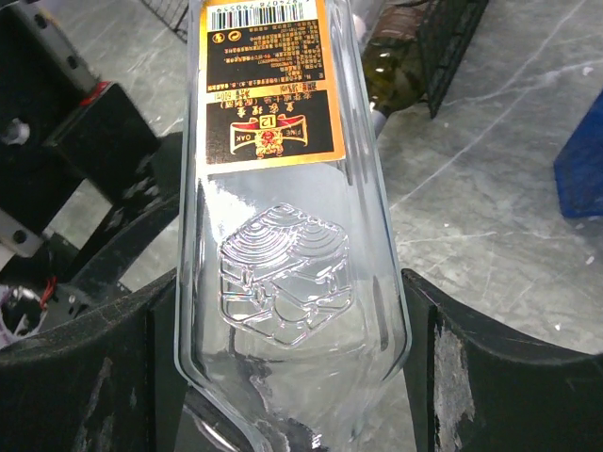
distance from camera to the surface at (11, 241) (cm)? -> It's 18 centimetres away.
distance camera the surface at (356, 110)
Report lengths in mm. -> It's 131 millimetres away.
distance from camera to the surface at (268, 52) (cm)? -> 14 centimetres from the camera.
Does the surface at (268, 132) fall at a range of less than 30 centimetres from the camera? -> Yes.
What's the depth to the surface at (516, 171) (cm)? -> Its depth is about 39 centimetres.
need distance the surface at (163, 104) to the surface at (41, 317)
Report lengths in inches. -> ~13 inches
